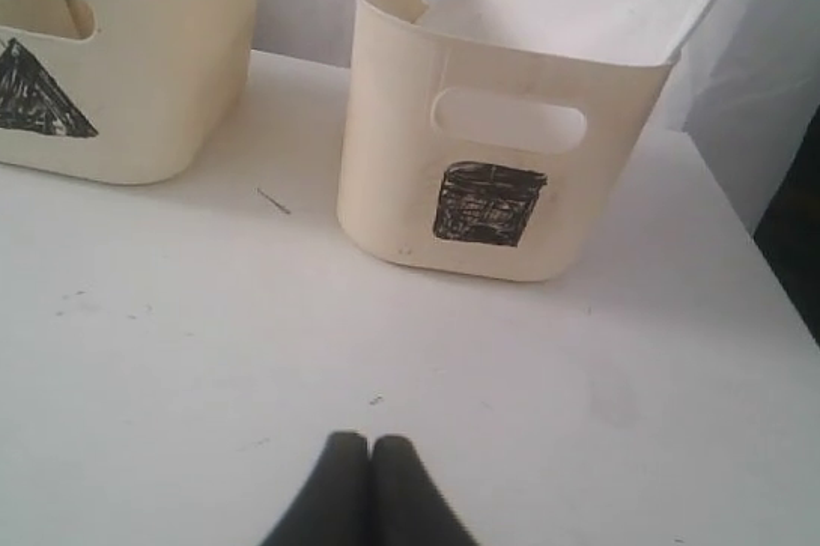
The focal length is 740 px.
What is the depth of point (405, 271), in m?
0.463
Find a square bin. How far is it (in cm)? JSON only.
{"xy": [492, 182], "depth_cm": 40.7}
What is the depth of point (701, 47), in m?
0.728
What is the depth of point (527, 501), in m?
0.330
